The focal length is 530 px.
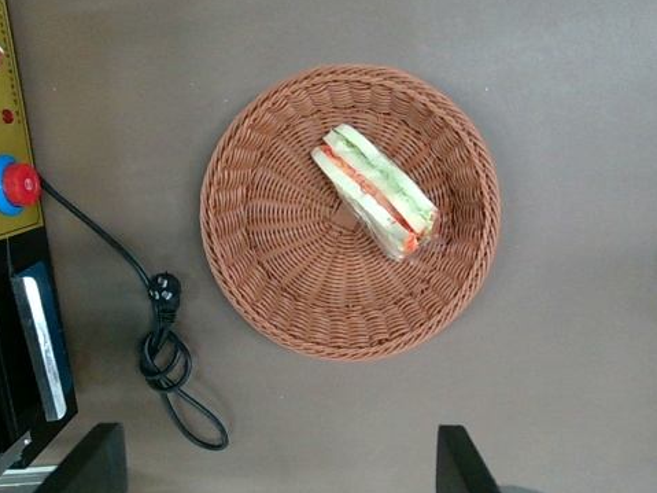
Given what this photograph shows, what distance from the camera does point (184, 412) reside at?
24.93 inches

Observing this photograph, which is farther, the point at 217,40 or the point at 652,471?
the point at 652,471

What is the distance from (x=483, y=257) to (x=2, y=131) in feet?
1.57

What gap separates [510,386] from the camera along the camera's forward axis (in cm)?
61.5

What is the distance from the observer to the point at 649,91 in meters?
0.54

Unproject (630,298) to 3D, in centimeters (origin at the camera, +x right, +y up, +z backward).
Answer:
(33.5, -5.8, -58.8)

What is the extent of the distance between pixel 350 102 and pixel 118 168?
0.26 meters

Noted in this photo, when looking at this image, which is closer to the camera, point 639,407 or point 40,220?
point 40,220

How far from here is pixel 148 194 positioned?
1.892ft

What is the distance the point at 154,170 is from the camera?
57.1 cm

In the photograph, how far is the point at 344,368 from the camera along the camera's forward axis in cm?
61.6

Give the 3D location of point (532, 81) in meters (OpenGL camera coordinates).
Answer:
(0.206, 0.166, -0.542)

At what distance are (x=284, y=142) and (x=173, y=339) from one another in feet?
0.84

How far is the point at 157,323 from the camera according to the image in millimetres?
592

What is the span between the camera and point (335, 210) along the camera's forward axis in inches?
21.98

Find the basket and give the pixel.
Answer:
[279, 295]

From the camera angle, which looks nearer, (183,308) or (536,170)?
(536,170)

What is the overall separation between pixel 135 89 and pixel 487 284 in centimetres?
43.0
